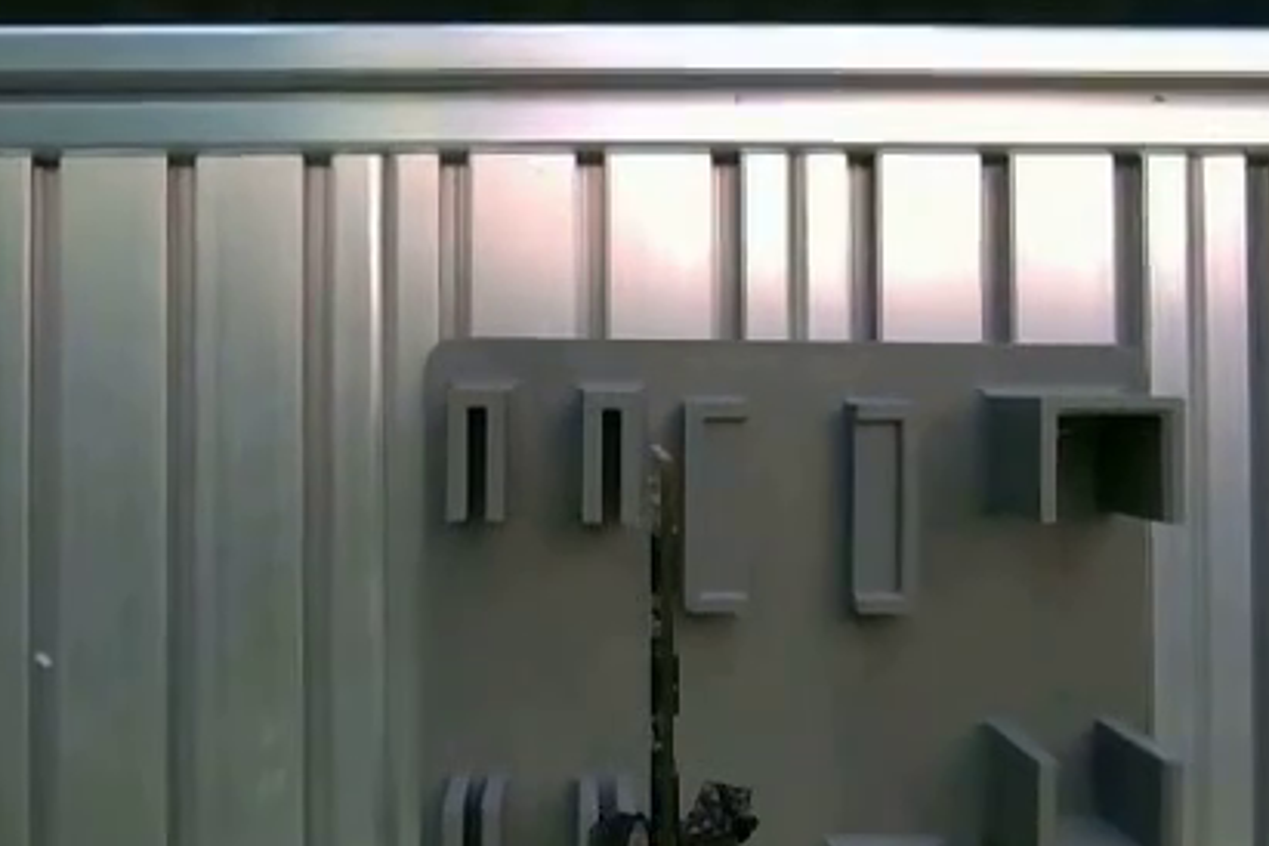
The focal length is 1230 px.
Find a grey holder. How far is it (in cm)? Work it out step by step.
Position in the image: (1125, 841)
Edges: (988, 808), (1182, 802)
Size in pixels = √((1182 − 988)² + (808 − 802)²) = 194 px
True size ≈ 4.9 cm
Distance from the camera = focal length × true size ÷ size in pixels = 1230 × 4.9 ÷ 194 = 31.1 cm
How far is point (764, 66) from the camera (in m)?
0.36
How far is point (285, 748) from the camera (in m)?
0.35
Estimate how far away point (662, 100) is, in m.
0.36
